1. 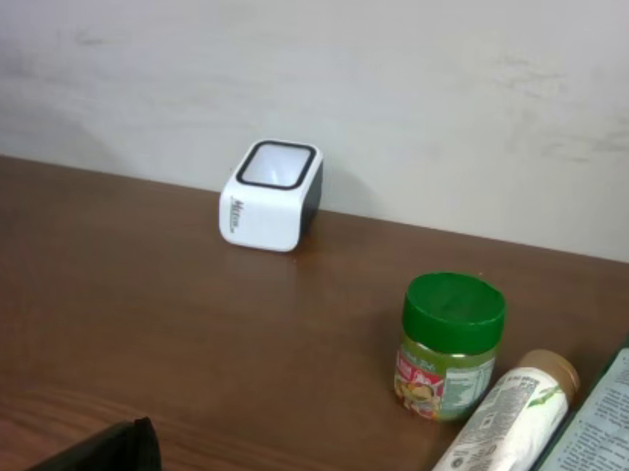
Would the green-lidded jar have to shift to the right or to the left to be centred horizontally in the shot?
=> Left.
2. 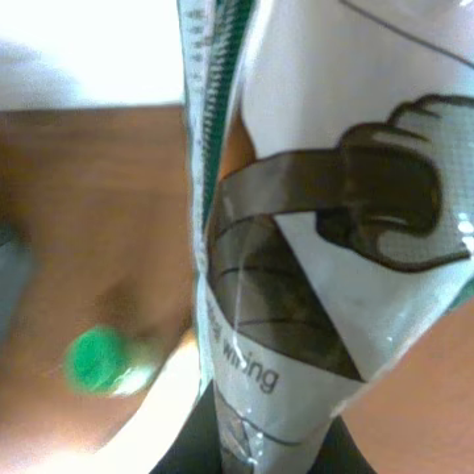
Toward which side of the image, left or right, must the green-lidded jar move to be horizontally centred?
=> Right.
